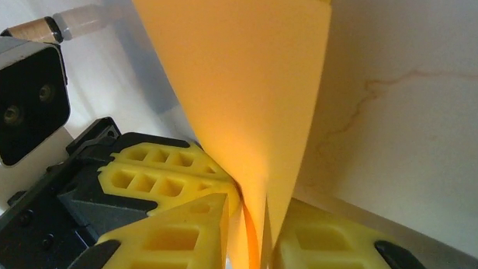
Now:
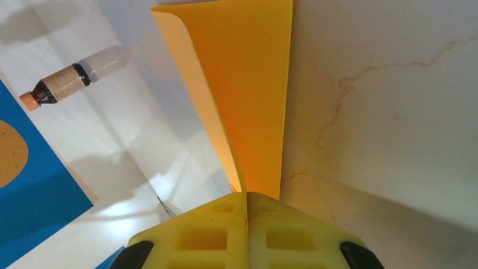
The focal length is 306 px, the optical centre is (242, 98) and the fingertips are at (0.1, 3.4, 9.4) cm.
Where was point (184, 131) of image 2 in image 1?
[159, 105]
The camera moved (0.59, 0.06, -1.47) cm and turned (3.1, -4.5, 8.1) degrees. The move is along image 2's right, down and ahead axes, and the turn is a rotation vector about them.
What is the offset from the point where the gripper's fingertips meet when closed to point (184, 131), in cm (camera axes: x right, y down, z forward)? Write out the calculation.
Match in image 1: (159, 105)
Lens distortion: small
Corrected for the turn = (159, 105) rotated by (-3.1, 4.5, -8.1) degrees = (187, 131)
Shift in x = 187 − 184 = 3 px, too small to triangulate
Estimated depth ≈ 22.2 cm
Right of the camera = (x − centre x) × depth ÷ focal length = (184 − 242) × 22.2 ÷ 306 = -4.2 cm
Down from the camera = (y − centre y) × depth ÷ focal length = (131 − 98) × 22.2 ÷ 306 = 2.4 cm
Offset = (right, down, depth) − fingertips = (-4.2, 2.4, 22.2) − (0.1, 3.4, 9.4) = (-4.3, -1.0, 12.8) cm
Would closing now pinch that exact spot? no
